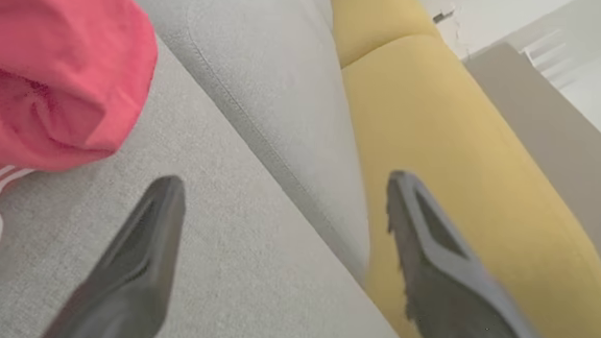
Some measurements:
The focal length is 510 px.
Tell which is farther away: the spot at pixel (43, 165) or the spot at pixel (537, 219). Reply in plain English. the spot at pixel (537, 219)
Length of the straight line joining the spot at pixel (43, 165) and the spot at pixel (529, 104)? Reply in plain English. It comes to 155.1 cm.
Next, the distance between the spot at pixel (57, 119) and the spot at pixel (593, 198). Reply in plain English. Estimated: 123.8 cm.
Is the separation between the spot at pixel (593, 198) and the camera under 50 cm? no
